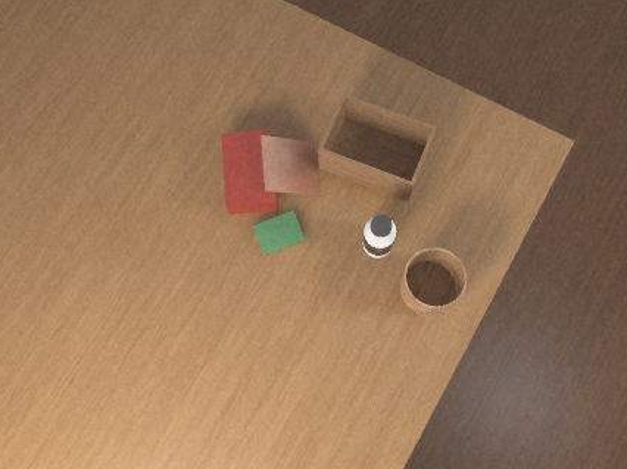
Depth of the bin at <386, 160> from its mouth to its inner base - 0.07 meters
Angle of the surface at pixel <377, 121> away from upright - 1 deg
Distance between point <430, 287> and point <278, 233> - 0.24 meters
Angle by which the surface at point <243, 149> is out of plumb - 90 deg
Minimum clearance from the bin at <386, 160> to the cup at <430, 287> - 0.09 meters
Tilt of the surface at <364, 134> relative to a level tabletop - 1 deg
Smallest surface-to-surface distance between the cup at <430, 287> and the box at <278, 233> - 0.16 meters
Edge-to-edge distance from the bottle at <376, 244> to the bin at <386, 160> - 0.06 meters
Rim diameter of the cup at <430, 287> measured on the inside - 0.08 meters
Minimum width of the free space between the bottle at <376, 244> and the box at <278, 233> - 0.09 meters
